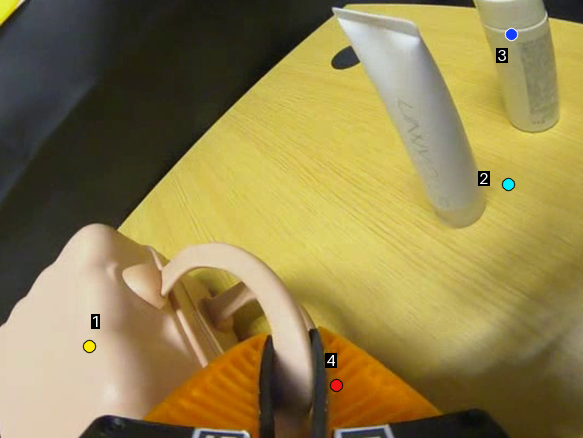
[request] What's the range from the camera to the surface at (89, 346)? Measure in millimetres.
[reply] 127 mm
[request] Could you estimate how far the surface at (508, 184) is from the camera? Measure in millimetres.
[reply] 202 mm
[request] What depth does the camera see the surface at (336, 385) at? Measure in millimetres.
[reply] 99 mm
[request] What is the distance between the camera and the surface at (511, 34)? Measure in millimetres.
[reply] 136 mm
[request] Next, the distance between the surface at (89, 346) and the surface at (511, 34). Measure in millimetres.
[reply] 274 mm
